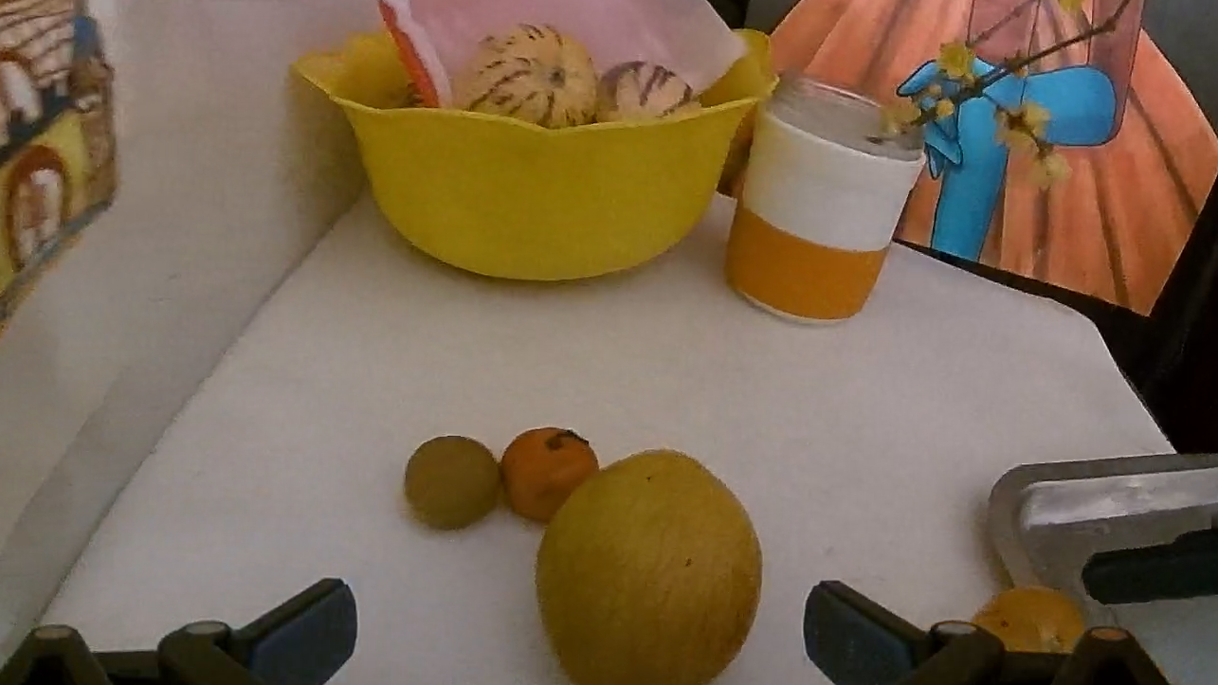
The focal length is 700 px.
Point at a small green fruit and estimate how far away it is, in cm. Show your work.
Pixel: (451, 481)
Opposite edges: (404, 483), (501, 483)
Size in pixels = 501 - 404 = 97 px
Physical size ≈ 2.9 cm
Distance = focal length · physical size / size in pixels = 700 · 2.9 / 97 = 20.9 cm
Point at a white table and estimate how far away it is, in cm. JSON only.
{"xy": [907, 423], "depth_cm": 27.9}
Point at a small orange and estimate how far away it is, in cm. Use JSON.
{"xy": [550, 472], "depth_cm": 20.6}
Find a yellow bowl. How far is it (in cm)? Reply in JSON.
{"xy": [537, 185], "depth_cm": 25.1}
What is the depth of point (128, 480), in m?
0.200
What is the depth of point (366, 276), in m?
0.311
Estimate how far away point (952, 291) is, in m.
0.388
